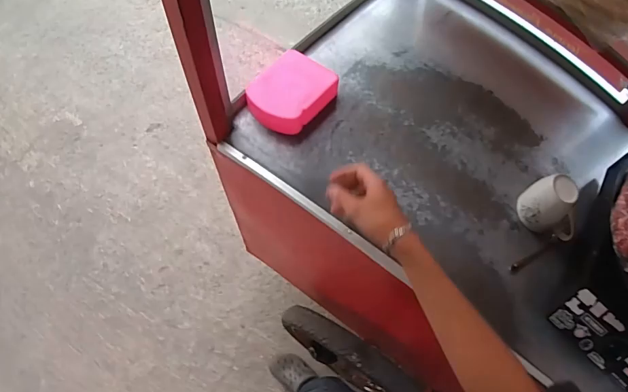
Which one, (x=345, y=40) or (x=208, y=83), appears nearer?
(x=208, y=83)

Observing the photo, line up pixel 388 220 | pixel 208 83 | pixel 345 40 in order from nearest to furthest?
pixel 388 220
pixel 208 83
pixel 345 40

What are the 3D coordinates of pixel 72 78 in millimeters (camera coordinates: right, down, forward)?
(-1366, -719, 2042)

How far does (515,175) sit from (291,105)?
0.426 m

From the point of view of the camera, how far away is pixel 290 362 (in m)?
1.380

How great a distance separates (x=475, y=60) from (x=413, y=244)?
1.839ft

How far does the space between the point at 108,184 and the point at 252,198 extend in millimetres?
1223

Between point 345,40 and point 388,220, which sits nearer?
point 388,220

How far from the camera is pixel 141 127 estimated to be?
1905 millimetres

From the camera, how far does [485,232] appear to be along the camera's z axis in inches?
26.33

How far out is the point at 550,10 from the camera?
57.8 centimetres

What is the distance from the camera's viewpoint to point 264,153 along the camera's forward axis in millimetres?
706

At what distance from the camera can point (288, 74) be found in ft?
2.348

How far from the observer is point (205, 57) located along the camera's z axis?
21.17 inches

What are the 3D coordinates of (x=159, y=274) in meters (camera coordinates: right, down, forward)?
(-0.626, 0.305, 1.585)

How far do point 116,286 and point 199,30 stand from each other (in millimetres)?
1378

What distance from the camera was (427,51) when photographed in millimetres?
840

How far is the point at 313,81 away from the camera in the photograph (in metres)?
0.719

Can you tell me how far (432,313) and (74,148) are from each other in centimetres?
192.3

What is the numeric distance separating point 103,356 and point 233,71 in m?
1.533

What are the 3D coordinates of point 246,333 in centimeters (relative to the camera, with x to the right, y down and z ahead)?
(-25.6, 51.2, 149.6)

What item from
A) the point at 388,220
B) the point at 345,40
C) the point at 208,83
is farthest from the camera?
the point at 345,40
